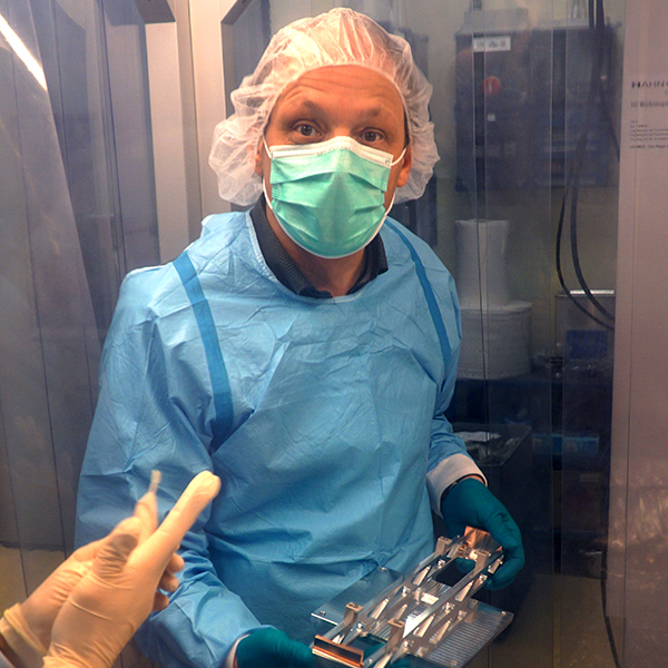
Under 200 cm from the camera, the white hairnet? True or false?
true
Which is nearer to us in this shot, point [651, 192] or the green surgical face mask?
The green surgical face mask, it seems.
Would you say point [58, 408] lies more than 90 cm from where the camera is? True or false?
true
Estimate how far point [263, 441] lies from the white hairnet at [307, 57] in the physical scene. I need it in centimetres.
I get 47.5 cm.
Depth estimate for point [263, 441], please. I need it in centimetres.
113.2 cm.
